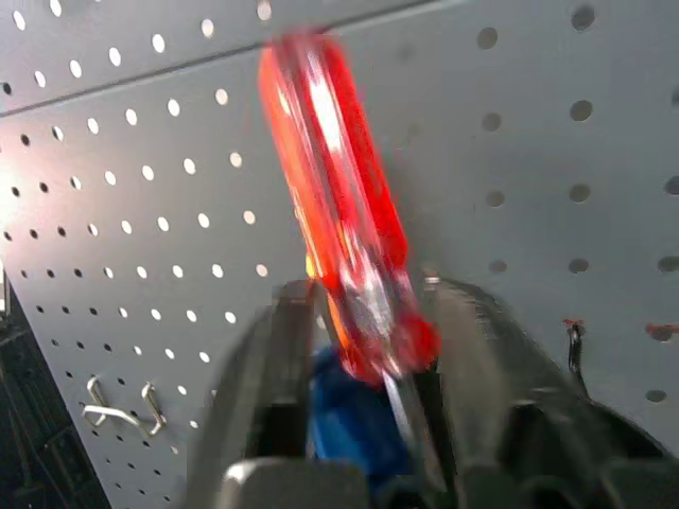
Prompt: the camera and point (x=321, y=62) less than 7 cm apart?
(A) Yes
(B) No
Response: (B)

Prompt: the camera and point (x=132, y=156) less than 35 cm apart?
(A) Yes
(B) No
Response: (A)

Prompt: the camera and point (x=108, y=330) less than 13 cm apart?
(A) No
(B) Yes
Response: (A)

